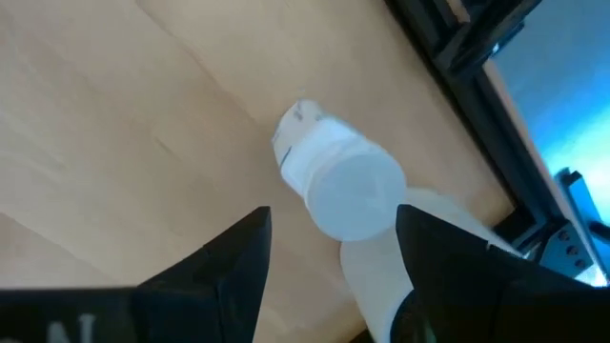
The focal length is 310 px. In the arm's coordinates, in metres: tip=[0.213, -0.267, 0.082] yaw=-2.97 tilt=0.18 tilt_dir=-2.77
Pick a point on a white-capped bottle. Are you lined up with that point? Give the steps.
White-capped bottle: at (338, 181)
Where the gripper would land: (335, 223)
Offset right in the picture ≈ -0.002 m
Offset up in the picture ≈ 0.019 m
Picture right, in the arm's axes = (cos(yaw), sin(yaw)) = (cos(-2.97), sin(-2.97)) = (-0.985, -0.171)
Picture up, in the arm's axes = (-sin(yaw), cos(yaw)) = (0.171, -0.985)
Move = offset right · picture right + offset up · picture up = -0.002 · (-0.985, -0.171) + 0.019 · (0.171, -0.985) = (0.005, -0.018) m
Target = tip + move = (0.213, -0.267) + (0.005, -0.018) = (0.218, -0.285) m
Distance to move = √(0.005² + (-0.018)²) = 0.019 m
Lined up (within 0.02 m)? 0.019 < 0.02, so yes
